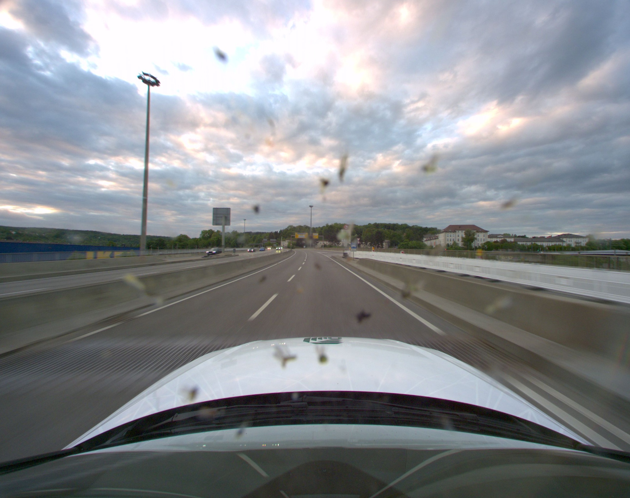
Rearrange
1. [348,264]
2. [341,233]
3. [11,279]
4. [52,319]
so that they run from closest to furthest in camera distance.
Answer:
[52,319], [11,279], [348,264], [341,233]

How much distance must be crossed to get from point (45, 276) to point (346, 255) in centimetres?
2534

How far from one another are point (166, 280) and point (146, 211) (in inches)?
1615

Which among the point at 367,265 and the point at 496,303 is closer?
the point at 496,303

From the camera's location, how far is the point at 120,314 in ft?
18.7

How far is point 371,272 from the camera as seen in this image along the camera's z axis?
12.6 metres

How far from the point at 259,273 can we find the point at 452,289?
463 inches

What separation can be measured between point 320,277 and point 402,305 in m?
6.82

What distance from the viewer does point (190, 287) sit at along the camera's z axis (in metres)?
9.34

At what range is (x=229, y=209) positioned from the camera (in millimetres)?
40166

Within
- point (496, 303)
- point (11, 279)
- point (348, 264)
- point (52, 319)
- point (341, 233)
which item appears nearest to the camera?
point (496, 303)

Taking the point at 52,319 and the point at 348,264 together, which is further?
the point at 348,264

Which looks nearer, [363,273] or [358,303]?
[358,303]

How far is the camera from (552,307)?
342cm

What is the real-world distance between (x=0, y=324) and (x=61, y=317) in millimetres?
950

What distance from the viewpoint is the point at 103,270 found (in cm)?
1572

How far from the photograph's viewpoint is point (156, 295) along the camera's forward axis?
7.57 metres

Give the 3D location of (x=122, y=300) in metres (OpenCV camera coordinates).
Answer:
(-5.55, 1.47, 6.63)

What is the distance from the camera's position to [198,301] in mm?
7247

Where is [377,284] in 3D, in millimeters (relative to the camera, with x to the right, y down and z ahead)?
(2392, 1518, 9767)

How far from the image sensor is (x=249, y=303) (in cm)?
678

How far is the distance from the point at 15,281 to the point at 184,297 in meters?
10.3

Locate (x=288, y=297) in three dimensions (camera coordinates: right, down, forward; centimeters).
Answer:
(-100, 158, 761)
